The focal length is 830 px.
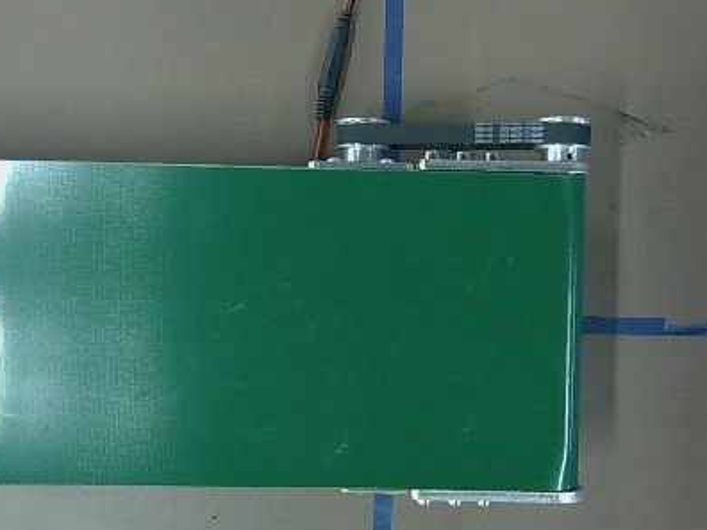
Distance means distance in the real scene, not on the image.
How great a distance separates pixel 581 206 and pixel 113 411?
0.238 meters

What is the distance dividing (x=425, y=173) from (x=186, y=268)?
0.119m

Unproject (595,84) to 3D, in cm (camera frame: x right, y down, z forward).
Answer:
(13.3, -9.9, 44.8)

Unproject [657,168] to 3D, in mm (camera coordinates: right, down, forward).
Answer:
(168, -53, 448)

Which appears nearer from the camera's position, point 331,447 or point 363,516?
point 331,447

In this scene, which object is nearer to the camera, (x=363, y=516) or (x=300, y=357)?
(x=300, y=357)

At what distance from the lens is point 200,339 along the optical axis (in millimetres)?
385

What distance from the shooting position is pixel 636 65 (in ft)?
1.468

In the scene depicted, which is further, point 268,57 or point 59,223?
point 268,57

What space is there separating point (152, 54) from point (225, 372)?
182 mm

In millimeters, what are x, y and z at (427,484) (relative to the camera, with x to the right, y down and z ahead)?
(35, 102, 383)

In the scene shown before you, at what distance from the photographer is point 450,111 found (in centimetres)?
44.8

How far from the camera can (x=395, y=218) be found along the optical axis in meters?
0.383

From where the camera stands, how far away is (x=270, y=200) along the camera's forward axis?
1.256 feet

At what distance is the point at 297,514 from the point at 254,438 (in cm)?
9.0

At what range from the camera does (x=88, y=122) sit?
44.9cm

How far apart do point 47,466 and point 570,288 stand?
256 mm

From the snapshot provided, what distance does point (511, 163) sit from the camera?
380mm

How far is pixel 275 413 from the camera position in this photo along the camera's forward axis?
38.5 cm

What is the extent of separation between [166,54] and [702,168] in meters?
0.299

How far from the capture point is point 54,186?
384mm
